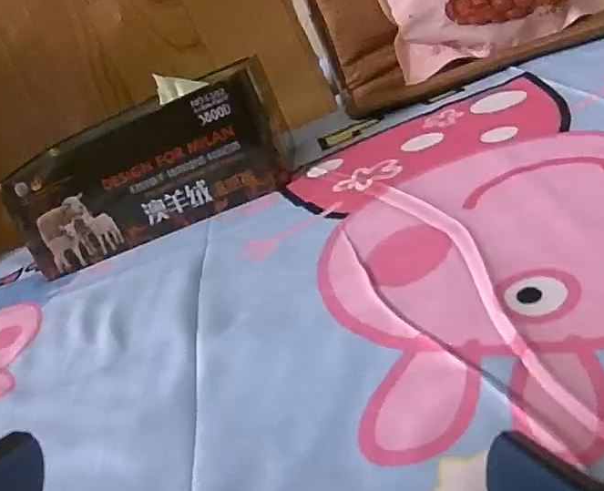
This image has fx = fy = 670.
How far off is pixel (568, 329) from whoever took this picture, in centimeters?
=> roughly 21.6 cm
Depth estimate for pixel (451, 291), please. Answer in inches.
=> roughly 10.2 in
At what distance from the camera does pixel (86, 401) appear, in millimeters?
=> roughly 295 mm
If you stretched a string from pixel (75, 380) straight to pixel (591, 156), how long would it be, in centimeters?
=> roughly 27.6 cm
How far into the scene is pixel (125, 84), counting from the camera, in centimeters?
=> roughly 62.3 cm
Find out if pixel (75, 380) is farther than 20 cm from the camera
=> yes
